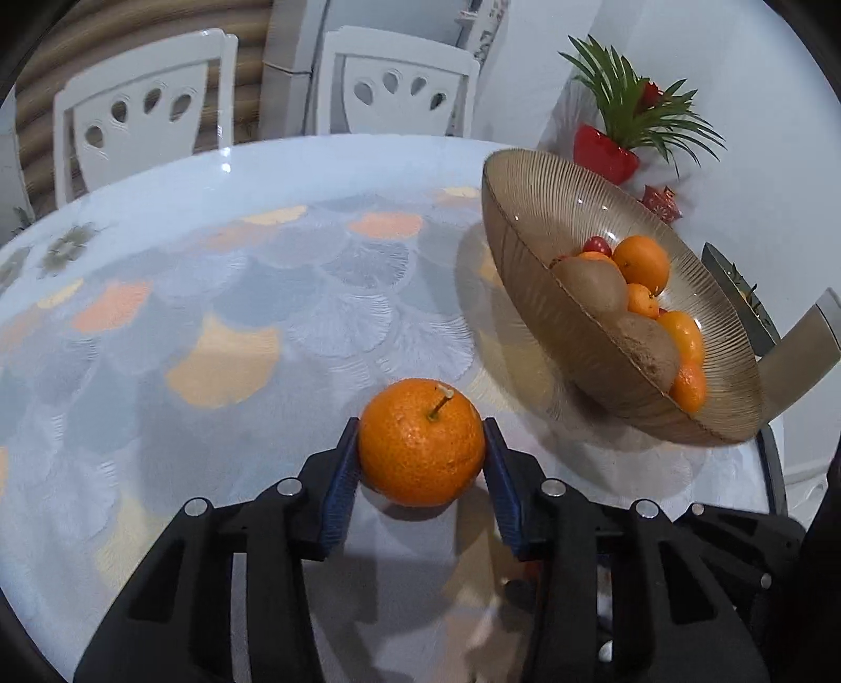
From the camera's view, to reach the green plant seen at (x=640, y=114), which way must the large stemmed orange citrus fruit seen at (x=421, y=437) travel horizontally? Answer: Right.
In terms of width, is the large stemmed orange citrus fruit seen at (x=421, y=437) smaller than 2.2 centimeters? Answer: No.
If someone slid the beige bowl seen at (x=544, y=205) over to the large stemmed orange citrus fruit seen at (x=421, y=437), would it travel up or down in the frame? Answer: Down.
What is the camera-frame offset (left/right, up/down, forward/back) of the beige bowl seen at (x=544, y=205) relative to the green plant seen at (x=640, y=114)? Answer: 31.4 centimeters left; 32.2 centimeters down; 14.6 centimeters back.
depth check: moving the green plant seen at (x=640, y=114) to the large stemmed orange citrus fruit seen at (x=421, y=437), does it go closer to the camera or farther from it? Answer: Closer.
